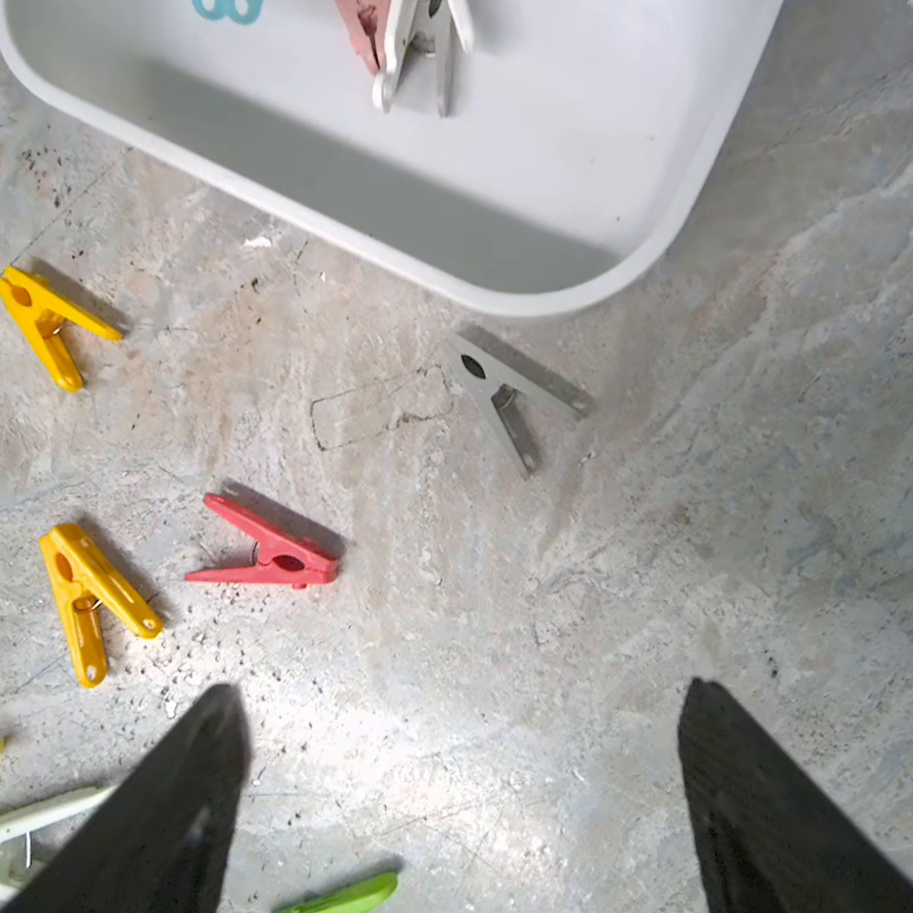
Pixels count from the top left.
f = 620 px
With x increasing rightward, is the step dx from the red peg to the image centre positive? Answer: Yes.
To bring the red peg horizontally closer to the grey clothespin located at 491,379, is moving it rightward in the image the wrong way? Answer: No.
